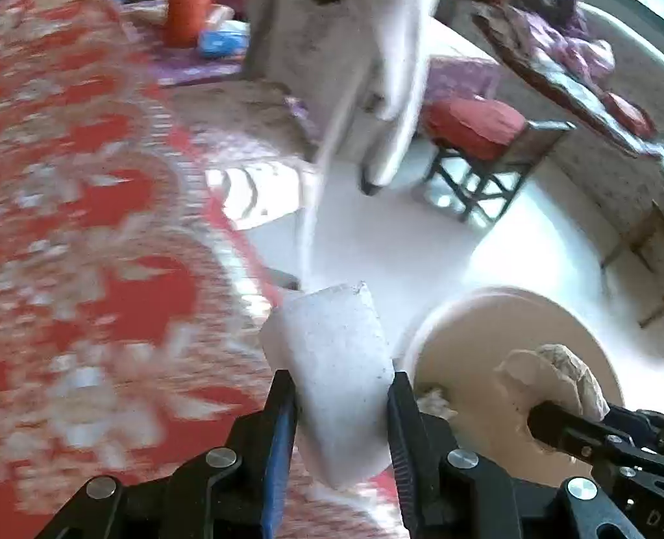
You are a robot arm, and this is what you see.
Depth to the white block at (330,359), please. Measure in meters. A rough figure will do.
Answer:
It's about 0.11 m away.
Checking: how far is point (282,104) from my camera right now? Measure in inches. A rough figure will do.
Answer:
Its depth is about 35 in.
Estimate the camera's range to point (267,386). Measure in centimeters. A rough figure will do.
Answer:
About 22 cm.
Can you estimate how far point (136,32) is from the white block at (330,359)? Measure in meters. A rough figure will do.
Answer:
Approximately 1.51 m.
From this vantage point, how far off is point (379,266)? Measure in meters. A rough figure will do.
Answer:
Looks like 1.27 m.
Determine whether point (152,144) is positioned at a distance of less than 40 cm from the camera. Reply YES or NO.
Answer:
YES.
